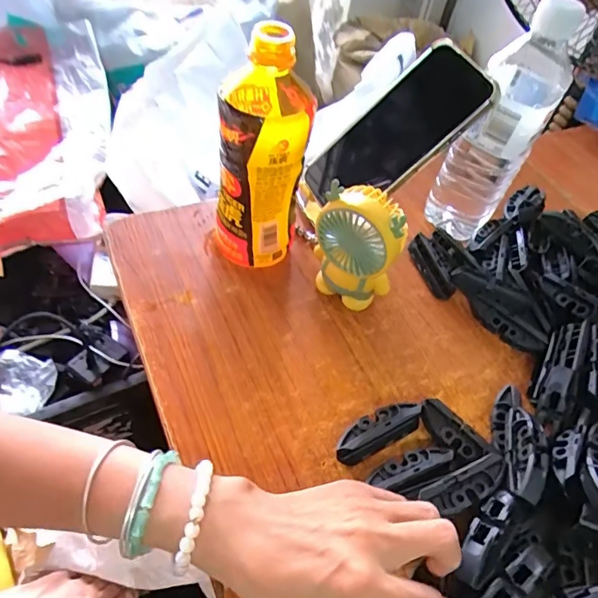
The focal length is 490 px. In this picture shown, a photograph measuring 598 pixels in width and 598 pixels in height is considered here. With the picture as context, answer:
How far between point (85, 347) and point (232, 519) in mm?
489

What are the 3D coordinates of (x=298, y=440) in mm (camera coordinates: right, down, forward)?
(0, 101, 347)

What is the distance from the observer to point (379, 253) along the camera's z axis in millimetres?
360

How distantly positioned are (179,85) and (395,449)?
2.154ft

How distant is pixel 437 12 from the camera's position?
4.346ft

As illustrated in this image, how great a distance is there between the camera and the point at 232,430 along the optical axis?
342mm

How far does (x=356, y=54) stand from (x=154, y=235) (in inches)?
37.49

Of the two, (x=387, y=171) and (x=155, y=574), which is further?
(x=155, y=574)

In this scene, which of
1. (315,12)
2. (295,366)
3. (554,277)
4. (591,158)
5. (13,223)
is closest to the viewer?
(295,366)

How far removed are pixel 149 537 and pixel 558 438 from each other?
276 millimetres

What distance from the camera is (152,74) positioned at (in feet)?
2.329

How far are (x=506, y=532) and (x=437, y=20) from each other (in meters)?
1.413

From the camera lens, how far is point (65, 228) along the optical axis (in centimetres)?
72.2

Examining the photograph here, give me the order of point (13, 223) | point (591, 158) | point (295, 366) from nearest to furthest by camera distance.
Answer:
point (295, 366) < point (591, 158) < point (13, 223)

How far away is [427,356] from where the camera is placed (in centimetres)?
40.7

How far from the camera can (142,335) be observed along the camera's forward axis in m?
0.383

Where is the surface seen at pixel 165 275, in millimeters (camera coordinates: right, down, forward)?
(-116, -21, 423)

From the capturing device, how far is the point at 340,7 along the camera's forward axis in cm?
156.8

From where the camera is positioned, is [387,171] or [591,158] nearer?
[387,171]

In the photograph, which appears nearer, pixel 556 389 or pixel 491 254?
pixel 556 389

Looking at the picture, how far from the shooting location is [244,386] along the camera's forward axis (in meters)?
0.365

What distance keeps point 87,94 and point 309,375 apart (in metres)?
0.779

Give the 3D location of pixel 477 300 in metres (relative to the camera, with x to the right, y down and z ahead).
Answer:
(0.158, 0.001, 0.430)
